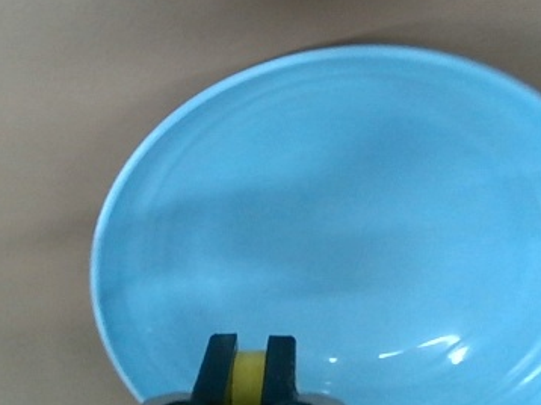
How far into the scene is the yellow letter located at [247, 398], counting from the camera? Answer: ~14.4 centimeters
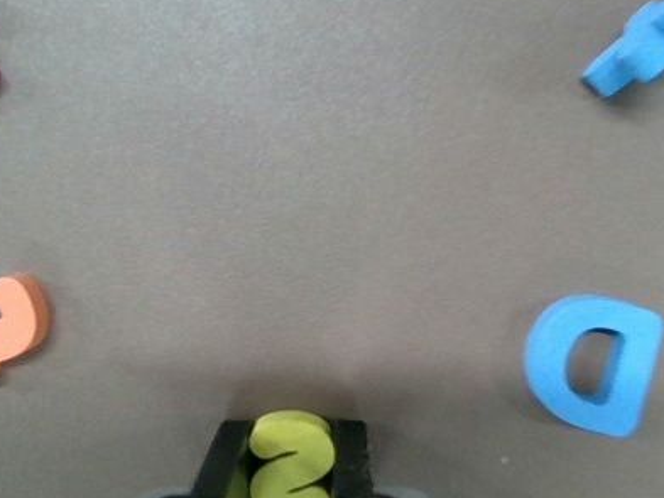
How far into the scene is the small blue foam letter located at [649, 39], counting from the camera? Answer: ~13.5 centimeters
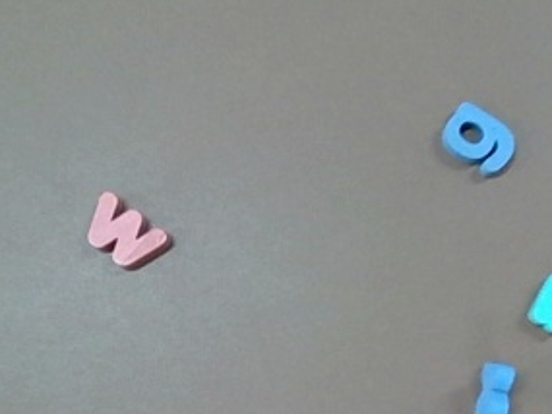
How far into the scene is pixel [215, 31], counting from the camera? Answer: ~36.7 centimeters
